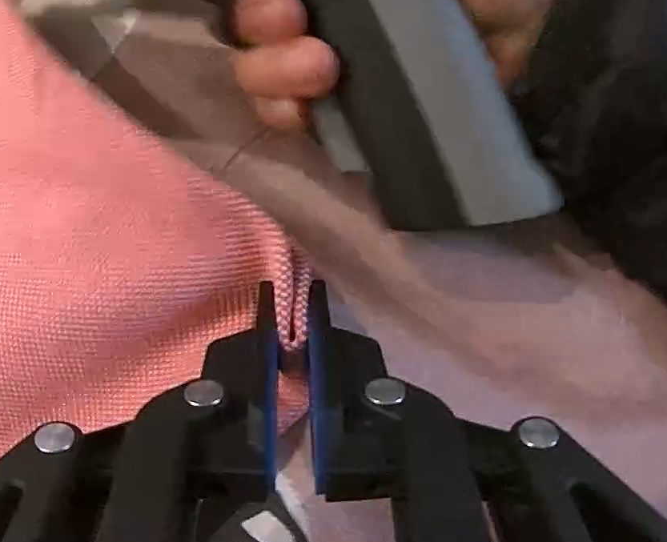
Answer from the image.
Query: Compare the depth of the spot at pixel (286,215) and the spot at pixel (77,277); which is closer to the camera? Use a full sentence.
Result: Weighing the spot at pixel (286,215) against the spot at pixel (77,277) for camera distance, the nearer is the spot at pixel (77,277).
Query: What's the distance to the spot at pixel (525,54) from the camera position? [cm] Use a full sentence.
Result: Measured from the camera, the spot at pixel (525,54) is 10.4 cm away.
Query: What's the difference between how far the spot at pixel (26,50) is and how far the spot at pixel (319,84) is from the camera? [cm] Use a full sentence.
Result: With the spot at pixel (319,84) set to zero depth, the spot at pixel (26,50) sits at 3.0 cm.
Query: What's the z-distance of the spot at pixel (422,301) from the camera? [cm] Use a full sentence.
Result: The camera sees the spot at pixel (422,301) at a depth of 14.0 cm.
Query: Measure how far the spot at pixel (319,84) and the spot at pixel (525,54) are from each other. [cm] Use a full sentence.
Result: The distance separating the spot at pixel (319,84) and the spot at pixel (525,54) is roughly 5.1 cm.
